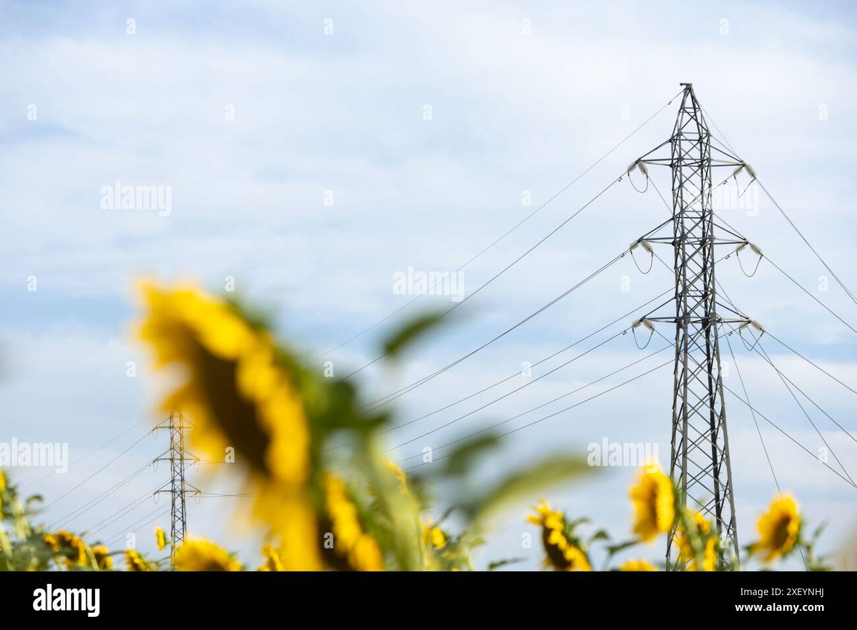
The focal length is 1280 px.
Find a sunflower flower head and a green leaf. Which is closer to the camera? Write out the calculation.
Sunflower flower head: pixel (239, 404), depth ≈ 86.2 cm
Green leaf: pixel (528, 484), depth ≈ 94.9 cm
Comparison: 86.2 < 94.9
Closer: sunflower flower head
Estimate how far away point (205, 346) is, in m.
0.837
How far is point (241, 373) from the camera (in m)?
0.834
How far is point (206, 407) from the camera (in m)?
0.855
